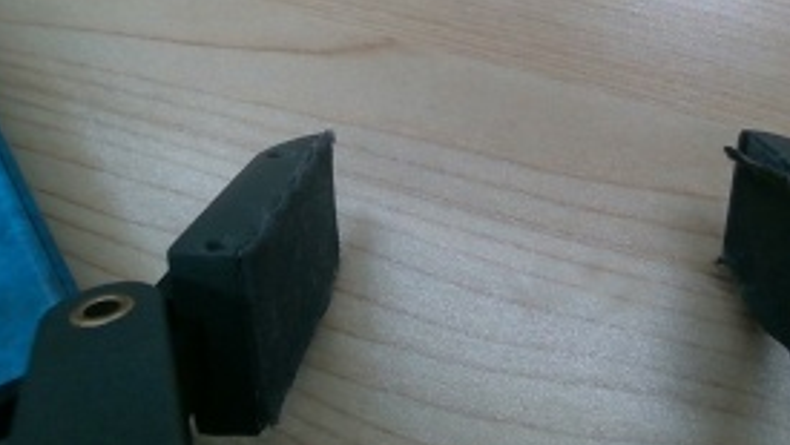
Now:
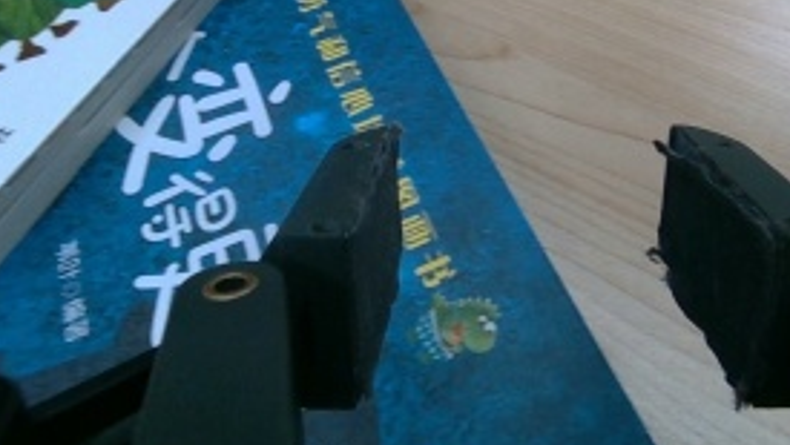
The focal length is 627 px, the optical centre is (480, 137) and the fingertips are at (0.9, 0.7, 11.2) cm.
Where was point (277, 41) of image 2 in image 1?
out of view
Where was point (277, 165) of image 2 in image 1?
out of view
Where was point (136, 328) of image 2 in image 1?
out of view
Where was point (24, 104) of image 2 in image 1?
out of view
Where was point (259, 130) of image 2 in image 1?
out of view
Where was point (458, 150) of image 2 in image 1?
out of view
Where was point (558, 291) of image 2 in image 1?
[44, 296]
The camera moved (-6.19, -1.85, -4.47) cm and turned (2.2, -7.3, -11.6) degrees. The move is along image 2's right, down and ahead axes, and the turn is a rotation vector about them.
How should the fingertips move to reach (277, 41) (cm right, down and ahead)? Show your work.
Same point in image 1: out of view, so can't triangulate
Depth by eye ≈ 16.1 cm
Right of the camera = (x − centre x) × depth / focal length = (277 − 480) × 16.1 / 627 = -5.2 cm
Down from the camera = (y − centre y) × depth / focal length = (41 − 137) × 16.1 / 627 = -2.5 cm
Offset = (right, down, depth) − fingertips = (-5.2, -2.5, 16.1) − (0.9, 0.7, 11.2) = (-6.1, -3.2, 4.9) cm
Between the fingers? no
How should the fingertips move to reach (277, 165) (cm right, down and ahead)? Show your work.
Same point in image 1: out of view, so can't triangulate
Depth by eye ≈ 14.2 cm
Right of the camera = (x − centre x) × depth / focal length = (277 − 480) × 14.2 / 627 = -4.6 cm
Down from the camera = (y − centre y) × depth / focal length = (165 − 137) × 14.2 / 627 = 0.6 cm
Offset = (right, down, depth) − fingertips = (-4.6, 0.6, 14.2) − (0.9, 0.7, 11.2) = (-5.5, -0.1, 3.0) cm
Between the fingers? no
